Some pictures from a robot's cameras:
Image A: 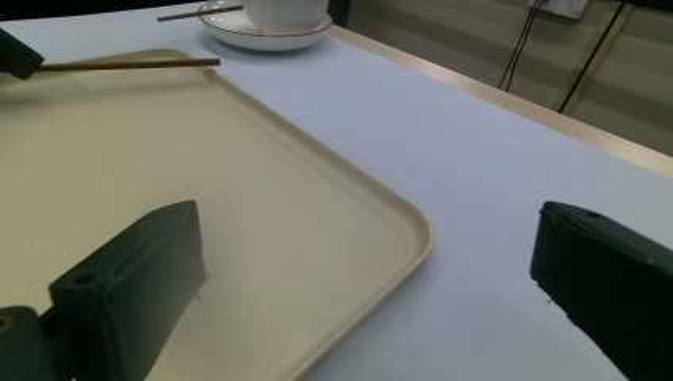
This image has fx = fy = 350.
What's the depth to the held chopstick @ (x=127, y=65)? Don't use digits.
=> thirteen inches
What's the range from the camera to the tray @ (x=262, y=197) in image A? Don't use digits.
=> nine inches
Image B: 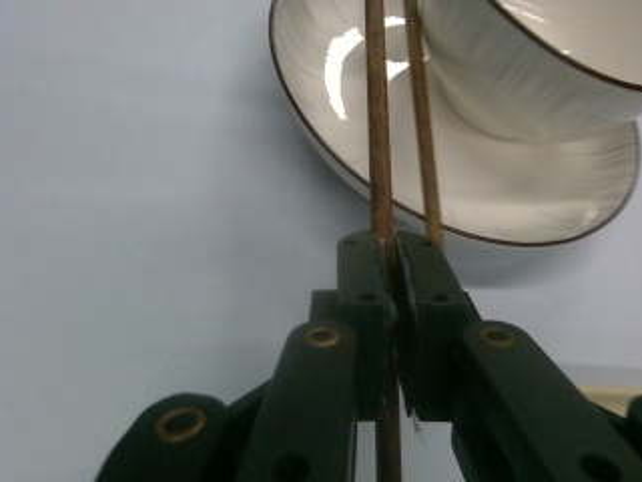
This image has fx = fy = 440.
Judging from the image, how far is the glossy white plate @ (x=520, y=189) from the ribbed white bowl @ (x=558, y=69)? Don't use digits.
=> three inches
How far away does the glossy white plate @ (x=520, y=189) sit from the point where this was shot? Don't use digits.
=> eight inches
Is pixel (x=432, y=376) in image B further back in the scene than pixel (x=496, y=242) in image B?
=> no
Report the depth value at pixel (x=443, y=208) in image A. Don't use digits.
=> ten inches
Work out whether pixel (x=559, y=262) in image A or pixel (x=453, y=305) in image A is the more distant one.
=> pixel (x=453, y=305) in image A
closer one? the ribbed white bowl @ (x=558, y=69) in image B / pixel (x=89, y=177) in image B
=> the ribbed white bowl @ (x=558, y=69) in image B
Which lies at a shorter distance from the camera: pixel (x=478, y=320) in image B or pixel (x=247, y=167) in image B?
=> pixel (x=478, y=320) in image B
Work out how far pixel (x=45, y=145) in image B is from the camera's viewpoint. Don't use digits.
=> seven inches
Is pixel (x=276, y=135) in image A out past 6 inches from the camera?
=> yes
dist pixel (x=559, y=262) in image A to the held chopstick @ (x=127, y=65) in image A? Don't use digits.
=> fifteen inches
